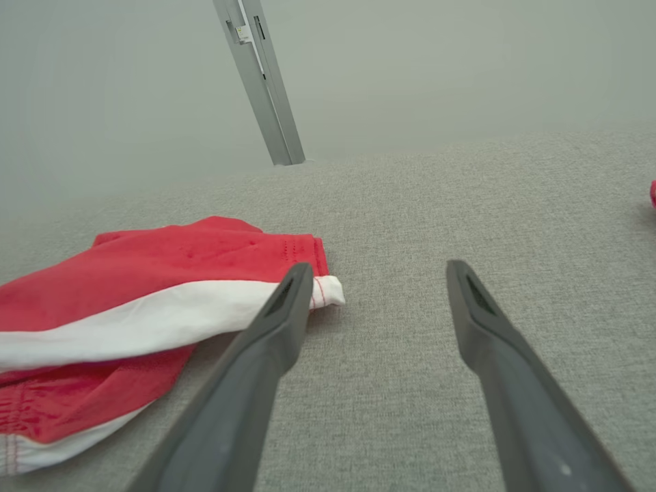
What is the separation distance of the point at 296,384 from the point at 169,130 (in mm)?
707

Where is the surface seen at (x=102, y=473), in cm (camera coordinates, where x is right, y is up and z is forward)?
(-10.4, -10.5, 16.3)

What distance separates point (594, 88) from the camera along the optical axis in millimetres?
540

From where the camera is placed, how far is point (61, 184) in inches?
33.89

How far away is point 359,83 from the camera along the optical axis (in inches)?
23.87

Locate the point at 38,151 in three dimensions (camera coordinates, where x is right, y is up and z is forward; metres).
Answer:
(-0.646, 0.212, 0.808)

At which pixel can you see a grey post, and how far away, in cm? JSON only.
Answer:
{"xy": [261, 83], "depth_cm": 63.7}

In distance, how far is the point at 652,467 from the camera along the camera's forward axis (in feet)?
0.357

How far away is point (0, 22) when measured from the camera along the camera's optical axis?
63.5 cm

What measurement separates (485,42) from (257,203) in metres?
0.489

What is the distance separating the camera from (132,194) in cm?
43.1

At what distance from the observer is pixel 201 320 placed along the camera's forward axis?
0.546ft

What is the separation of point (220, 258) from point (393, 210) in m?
0.135

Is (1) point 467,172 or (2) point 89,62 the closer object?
(1) point 467,172

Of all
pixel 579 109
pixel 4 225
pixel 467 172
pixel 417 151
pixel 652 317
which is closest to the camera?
pixel 652 317

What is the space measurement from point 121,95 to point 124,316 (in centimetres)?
68.4

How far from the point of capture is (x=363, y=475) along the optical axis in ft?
0.442

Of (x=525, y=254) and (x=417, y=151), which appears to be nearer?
(x=525, y=254)
